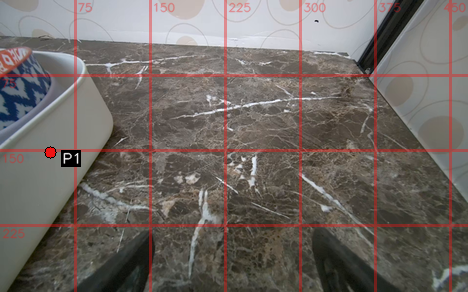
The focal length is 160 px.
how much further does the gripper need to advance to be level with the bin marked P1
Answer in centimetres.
6.0 centimeters

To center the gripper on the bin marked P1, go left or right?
Left

